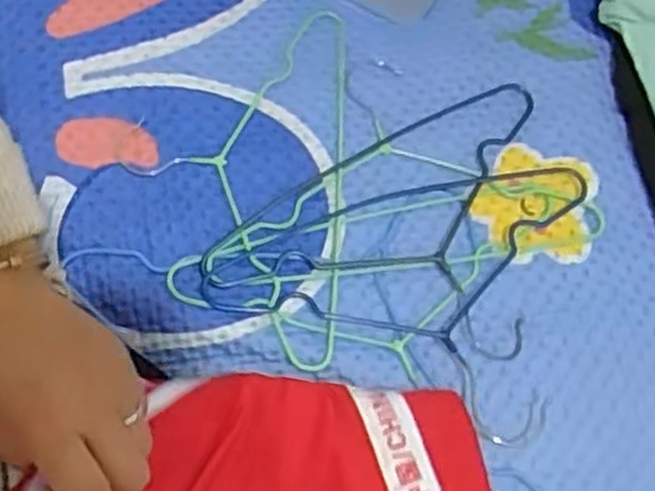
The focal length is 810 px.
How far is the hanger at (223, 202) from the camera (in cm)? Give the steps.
Edges: (162, 73), (162, 365)
Physical size ≈ 21.6 cm
Size in pixels = 365 − 73 = 292 px
Depth = focal length × physical size ÷ size in pixels = 810 × 21.6 ÷ 292 = 59.9 cm
